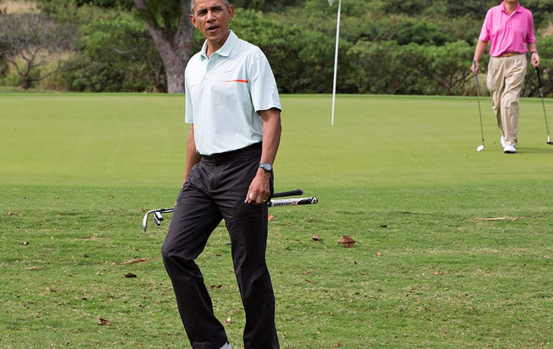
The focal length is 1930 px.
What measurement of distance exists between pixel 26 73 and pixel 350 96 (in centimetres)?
1653

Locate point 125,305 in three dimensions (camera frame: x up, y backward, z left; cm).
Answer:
(-71, -1047, 82)

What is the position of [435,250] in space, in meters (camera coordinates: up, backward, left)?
(-0.52, -13.36, -1.10)

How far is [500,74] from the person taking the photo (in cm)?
2450

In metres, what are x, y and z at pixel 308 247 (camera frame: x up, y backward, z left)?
(-0.51, -13.50, -0.22)

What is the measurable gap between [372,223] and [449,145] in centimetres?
956

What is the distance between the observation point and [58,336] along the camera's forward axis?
933 cm

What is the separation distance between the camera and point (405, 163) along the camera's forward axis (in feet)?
69.7

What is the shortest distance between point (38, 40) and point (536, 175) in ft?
134

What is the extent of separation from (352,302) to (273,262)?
6.23ft

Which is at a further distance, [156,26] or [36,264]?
[156,26]

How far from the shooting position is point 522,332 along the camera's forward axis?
9.75 m

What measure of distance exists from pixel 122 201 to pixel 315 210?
1.65 meters

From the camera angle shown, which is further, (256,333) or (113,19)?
(113,19)

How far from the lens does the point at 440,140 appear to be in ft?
83.0

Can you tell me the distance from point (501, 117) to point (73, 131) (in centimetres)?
570

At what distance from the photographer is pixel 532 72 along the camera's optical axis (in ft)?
167

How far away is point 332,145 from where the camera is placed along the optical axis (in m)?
24.0

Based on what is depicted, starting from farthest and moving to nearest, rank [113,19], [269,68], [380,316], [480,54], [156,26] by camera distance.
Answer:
[113,19], [156,26], [480,54], [380,316], [269,68]

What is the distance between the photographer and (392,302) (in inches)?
423

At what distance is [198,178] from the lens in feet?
27.5

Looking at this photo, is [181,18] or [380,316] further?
[181,18]

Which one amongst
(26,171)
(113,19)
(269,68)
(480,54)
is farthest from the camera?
(113,19)
